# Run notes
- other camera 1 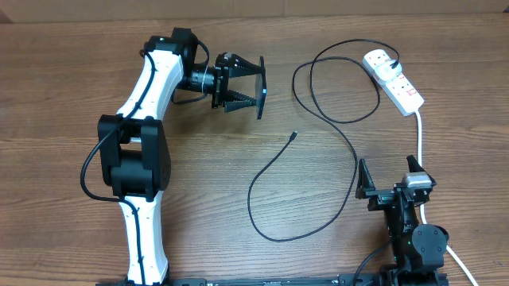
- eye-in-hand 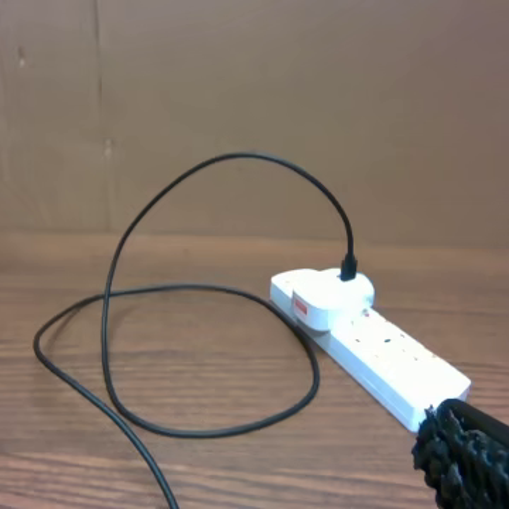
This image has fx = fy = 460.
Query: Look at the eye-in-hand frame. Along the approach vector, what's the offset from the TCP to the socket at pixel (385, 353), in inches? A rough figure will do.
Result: ~9 inches
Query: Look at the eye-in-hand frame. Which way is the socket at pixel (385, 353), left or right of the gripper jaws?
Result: Right
